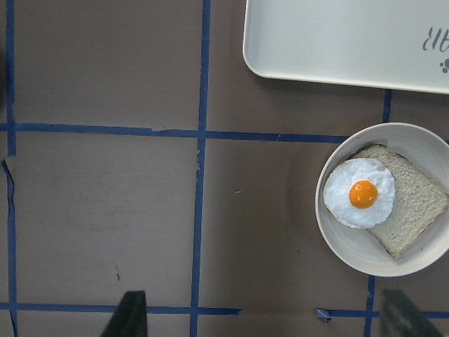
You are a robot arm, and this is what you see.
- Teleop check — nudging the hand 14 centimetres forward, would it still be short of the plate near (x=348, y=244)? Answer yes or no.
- Yes
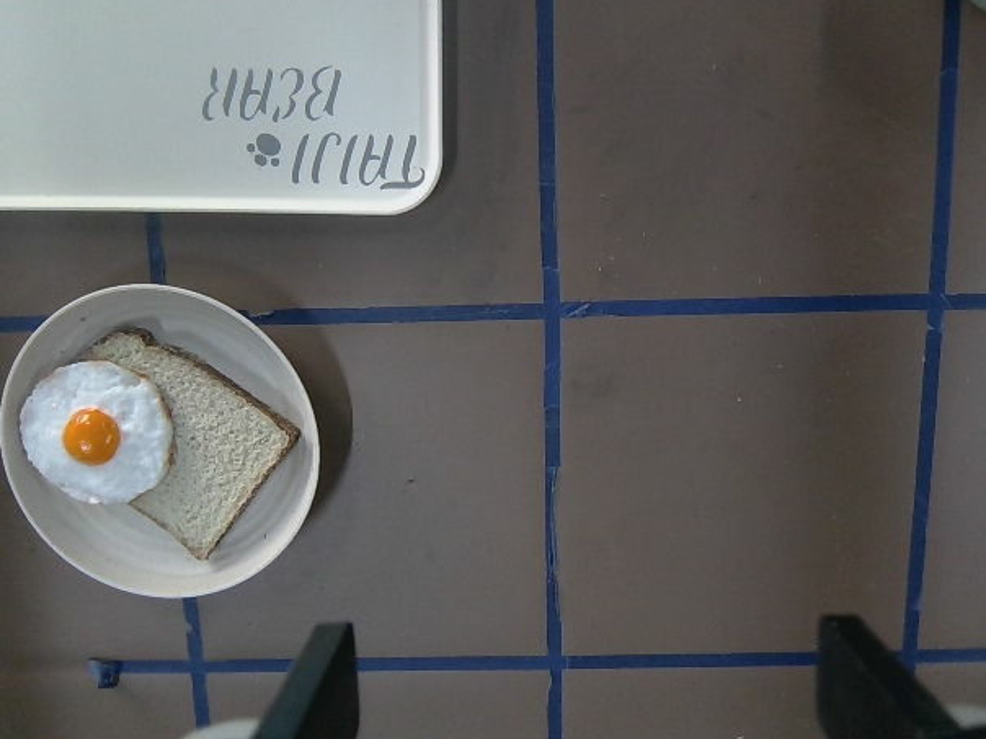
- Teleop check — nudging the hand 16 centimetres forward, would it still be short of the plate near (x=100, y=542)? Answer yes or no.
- Yes
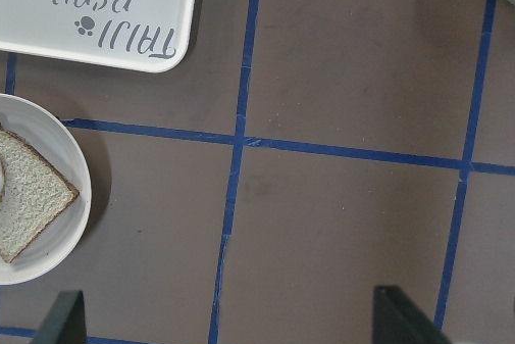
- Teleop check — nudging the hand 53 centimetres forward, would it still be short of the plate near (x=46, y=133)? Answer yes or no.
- No
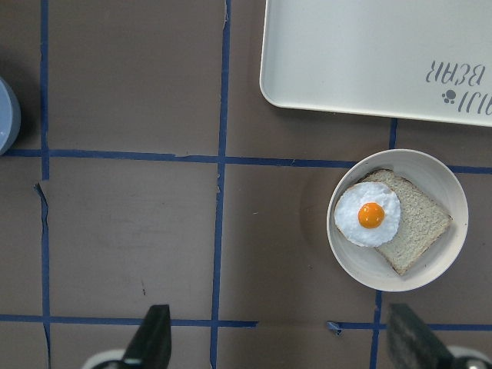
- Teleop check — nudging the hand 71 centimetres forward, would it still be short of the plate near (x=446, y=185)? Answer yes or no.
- No
